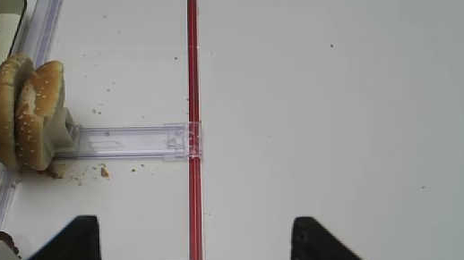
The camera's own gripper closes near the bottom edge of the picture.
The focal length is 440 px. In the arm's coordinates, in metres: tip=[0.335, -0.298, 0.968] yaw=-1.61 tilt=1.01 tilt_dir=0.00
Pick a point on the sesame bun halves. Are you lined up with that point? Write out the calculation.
Sesame bun halves: at (24, 113)
Where the gripper would land if it went straight down: below the image
Error right in the image ≈ -0.135 m
Error up in the image ≈ 0.160 m
Image right, in the arm's axes = (cos(yaw), sin(yaw)) = (cos(-1.61), sin(-1.61)) = (-0.039, -0.999)
Image up, in the arm's axes = (-sin(yaw), cos(yaw)) = (0.999, -0.039)
Move = error right × image right + error up × image up = -0.135 × (-0.039, -0.999) + 0.160 × (0.999, -0.039) = (0.165, 0.129) m
Goal = tip + move = (0.335, -0.298) + (0.165, 0.129) = (0.500, -0.169) m
Length of the move = √(0.165² + 0.129²) = 0.209 m
Lined up (within 0.02 m)? 0.209 ≥ 0.02, so no
